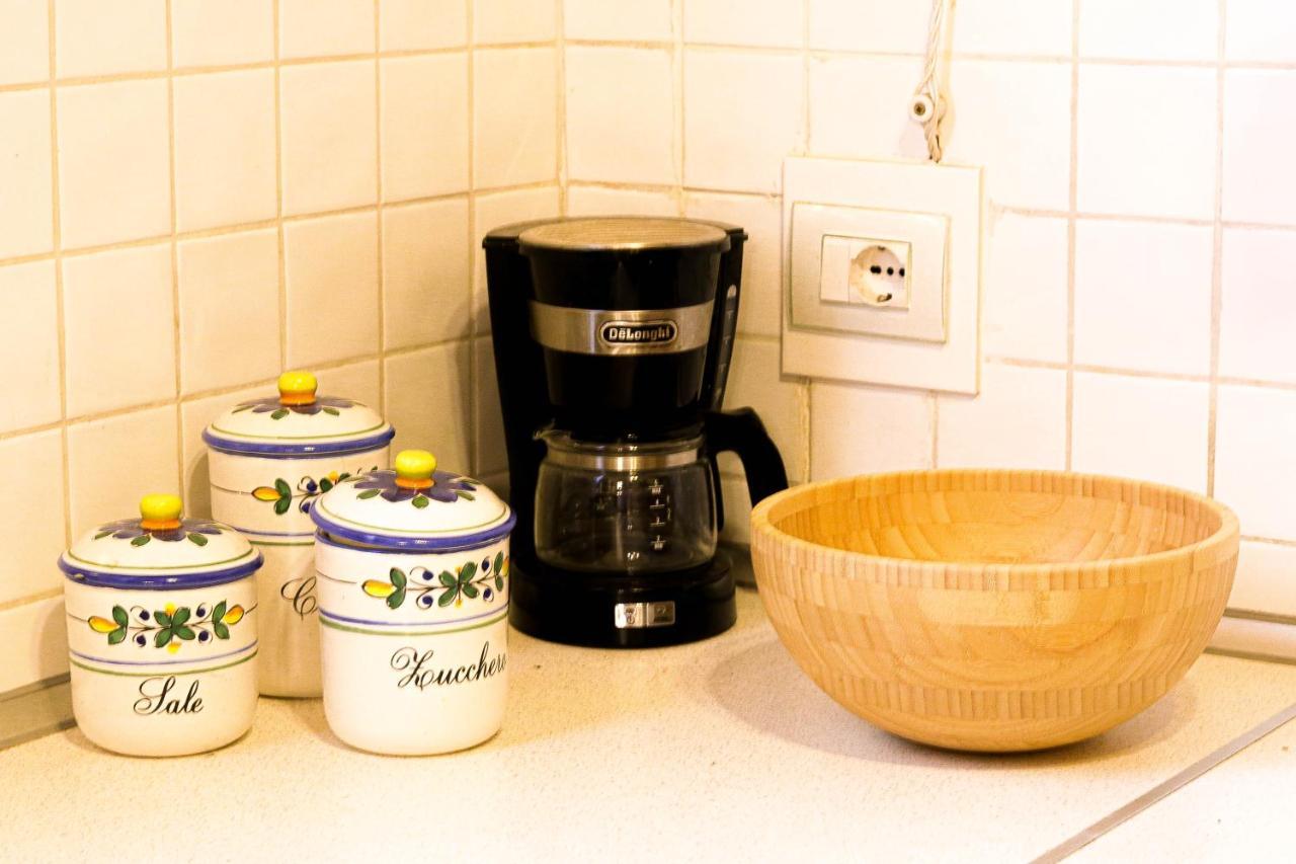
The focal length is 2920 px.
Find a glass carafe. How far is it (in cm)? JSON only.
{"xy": [624, 506], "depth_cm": 197.7}
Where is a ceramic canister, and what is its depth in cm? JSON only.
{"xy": [282, 499], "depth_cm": 181.5}
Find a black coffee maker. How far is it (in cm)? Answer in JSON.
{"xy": [619, 423], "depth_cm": 195.2}
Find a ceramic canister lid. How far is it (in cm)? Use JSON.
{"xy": [412, 507], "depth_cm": 172.6}
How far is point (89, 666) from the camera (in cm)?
173.2
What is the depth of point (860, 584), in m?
1.67
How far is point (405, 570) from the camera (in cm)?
172.0
